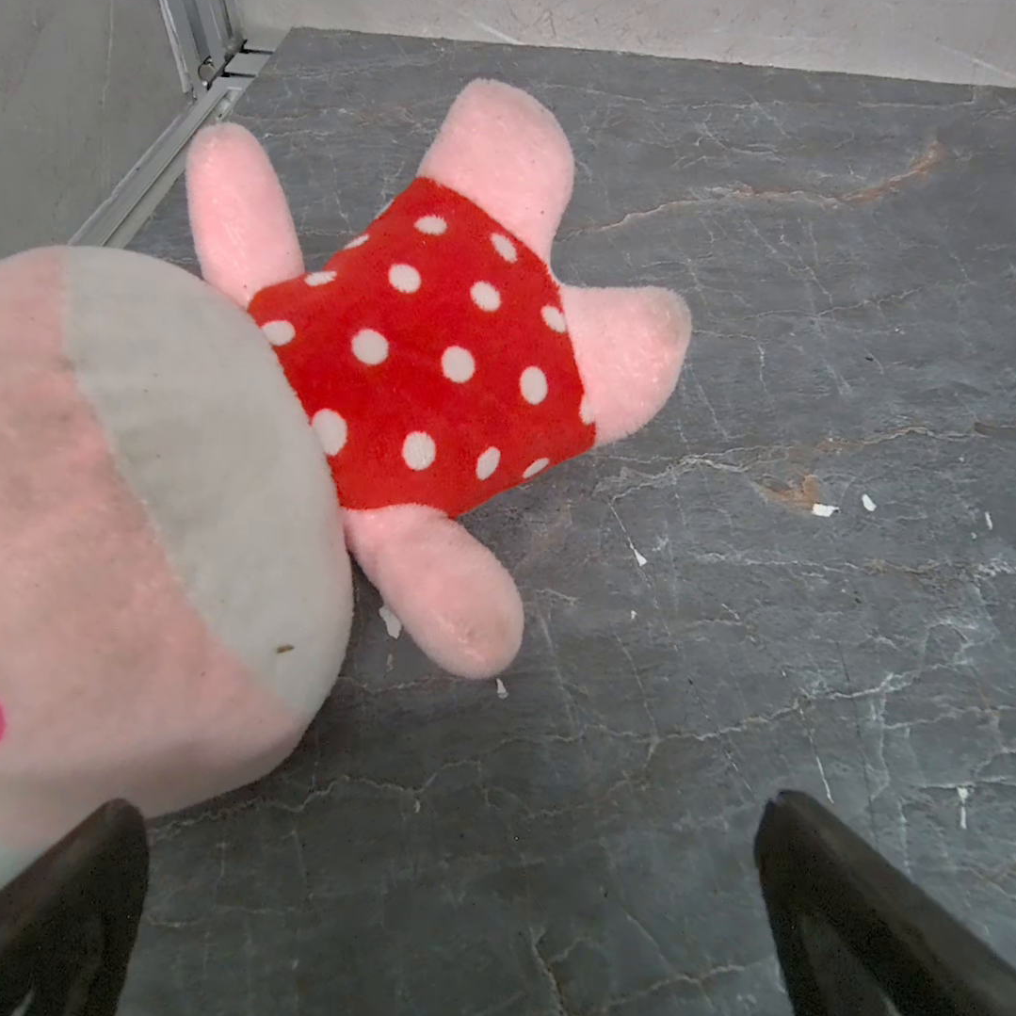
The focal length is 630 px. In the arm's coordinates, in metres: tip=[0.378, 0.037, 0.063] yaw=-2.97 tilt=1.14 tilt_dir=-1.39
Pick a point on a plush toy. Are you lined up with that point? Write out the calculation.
Plush toy: pixel (81, 556)
Where the gripper would land, going straight down: (459, 899)
Gap right in the image ≈ -0.062 m
Gap up in the image ≈ 0.036 m
Image right, in the arm's axes = (cos(yaw), sin(yaw)) = (cos(-2.97), sin(-2.97)) = (-0.985, -0.171)
Image up, in the arm's axes = (-sin(yaw), cos(yaw)) = (0.171, -0.985)
Move = gap right × image right + gap up × image up = -0.062 × (-0.985, -0.171) + 0.036 × (0.171, -0.985) = (0.067, -0.025) m
New position = tip + move = (0.378, 0.037) + (0.067, -0.025) = (0.445, 0.012) m
Length of the move = √(0.067² + (-0.025)²) = 0.072 m
Lined up (within 0.02 m)? 0.072 ≥ 0.02, so no
